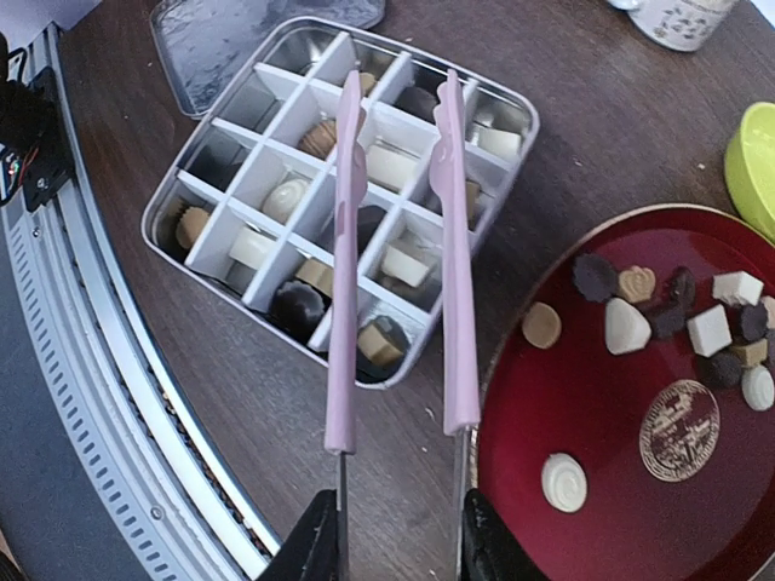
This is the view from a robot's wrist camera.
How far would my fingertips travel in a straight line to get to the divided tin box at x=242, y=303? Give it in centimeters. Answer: 15 cm away.
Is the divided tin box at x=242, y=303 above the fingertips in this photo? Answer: Yes.
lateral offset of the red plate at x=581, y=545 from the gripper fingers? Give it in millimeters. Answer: From here, 123 mm right.
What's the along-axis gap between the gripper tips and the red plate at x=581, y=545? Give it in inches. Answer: Close to 3 in.
